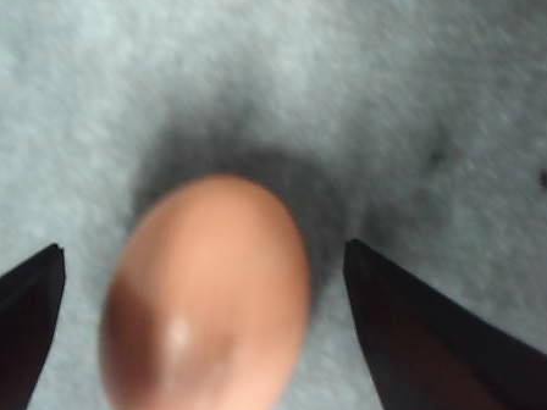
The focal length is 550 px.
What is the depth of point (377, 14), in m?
0.140
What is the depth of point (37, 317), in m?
0.105
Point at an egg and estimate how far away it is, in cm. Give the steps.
Position in the image: (209, 299)
Endpoints: (106, 298), (309, 298)
Apparent span = 309 - 106 = 203 px
True span ≈ 4.3 cm
Distance from the camera = focal length · true span / apparent span = 550 · 4.3 / 203 = 11.7 cm
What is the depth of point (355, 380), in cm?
13.2
